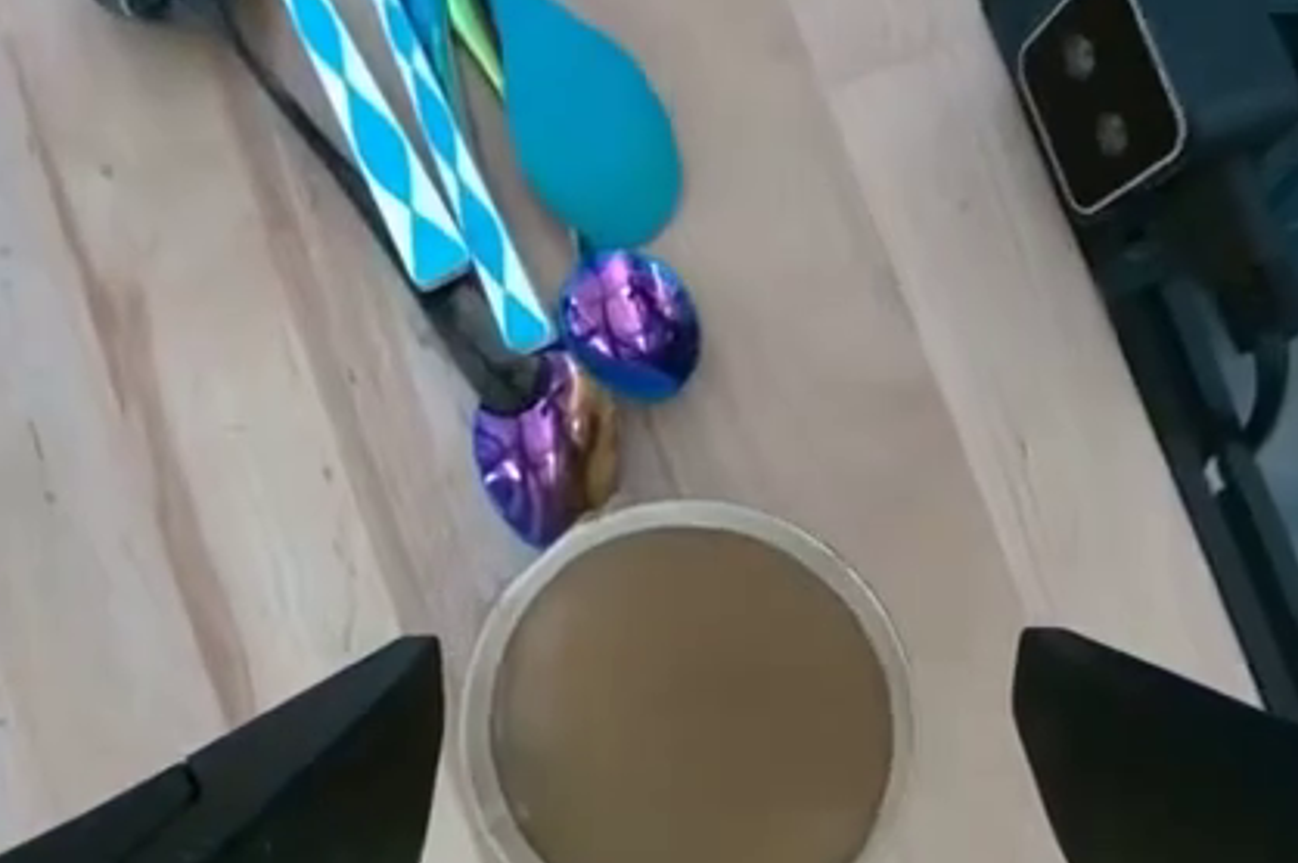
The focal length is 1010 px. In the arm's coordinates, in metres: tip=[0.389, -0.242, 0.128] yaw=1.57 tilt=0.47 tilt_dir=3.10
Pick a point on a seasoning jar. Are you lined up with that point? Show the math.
Seasoning jar: pixel (687, 718)
Spot straight below the gripper: (712, 657)
Gap right in the picture ≈ -0.003 m
Gap up in the picture ≈ -0.007 m
Picture right, in the arm's axes = (cos(yaw), sin(yaw)) = (cos(1.57), sin(1.57)) = (0.001, 1.000)
Picture up, in the arm's axes = (-sin(yaw), cos(yaw)) = (-1.000, 0.001)
Move = gap right * picture right + gap up * picture up = -0.003 * (0.001, 1.000) + (-0.007) * (-1.000, 0.001) = (0.007, -0.003) m
New position = tip + move = (0.389, -0.242) + (0.007, -0.003) = (0.396, -0.245) m
Length of the move = sqrt(0.007^2 + (-0.003)^2) = 0.008 m
Lined up (within 0.02 m)? 0.008 < 0.02, so yes
